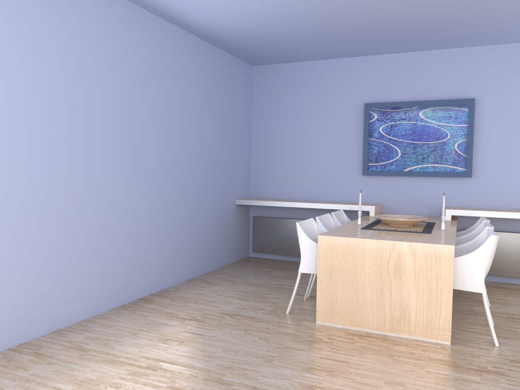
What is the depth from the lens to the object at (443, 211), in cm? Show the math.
Edges: (443, 192), (442, 229)
True size across the line of sight ≈ 34.6 cm
Apparent size = √((443 − 442)² + (229 − 192)²) = 37 px
Focal length ≈ 450 px
Distance = focal length × true size / apparent size = 450 × 34.6 / 37 = 420.8 cm
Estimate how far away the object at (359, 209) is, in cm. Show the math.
Edges: (361, 189), (359, 224)
True size across the line of sight ≈ 34.1 cm
Apparent size = √((361 − 359)² + (224 − 189)²) = 35 px
Distance = focal length × true size / apparent size = 450 × 34.1 / 35 = 438.4 cm
